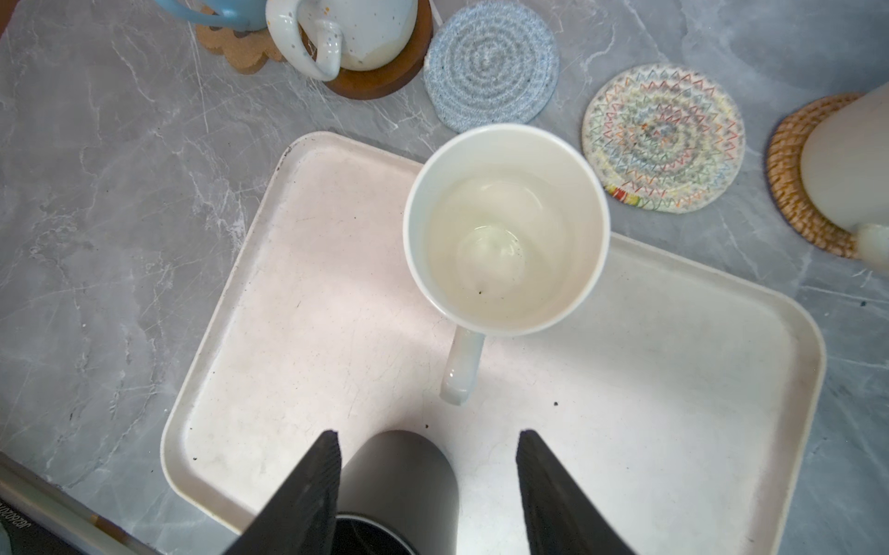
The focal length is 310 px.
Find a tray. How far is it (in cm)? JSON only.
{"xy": [269, 384], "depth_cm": 23.4}
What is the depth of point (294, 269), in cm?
24.3
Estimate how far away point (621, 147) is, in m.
0.223
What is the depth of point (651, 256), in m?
0.208
